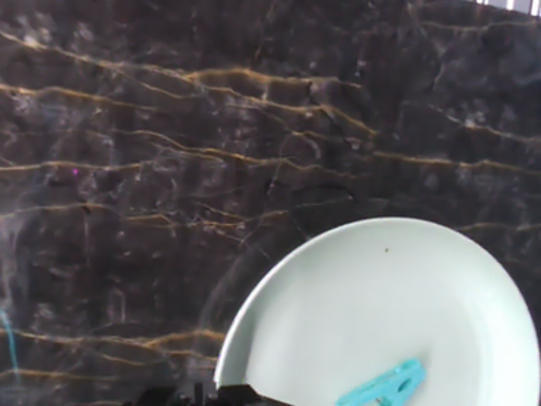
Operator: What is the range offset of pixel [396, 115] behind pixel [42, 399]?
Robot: Estimated 2.4 inches.
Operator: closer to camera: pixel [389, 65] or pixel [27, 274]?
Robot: Pixel [27, 274] is closer.
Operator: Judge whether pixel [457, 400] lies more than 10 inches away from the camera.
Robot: Yes
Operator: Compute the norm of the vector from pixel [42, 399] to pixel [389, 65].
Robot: That's roughly 10.5 inches.
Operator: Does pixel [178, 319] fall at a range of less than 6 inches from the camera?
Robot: No
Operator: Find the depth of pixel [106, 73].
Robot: Depth: 13.1 inches.
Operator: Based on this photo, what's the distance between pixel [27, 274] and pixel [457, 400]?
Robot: It comes to 10.3 inches.
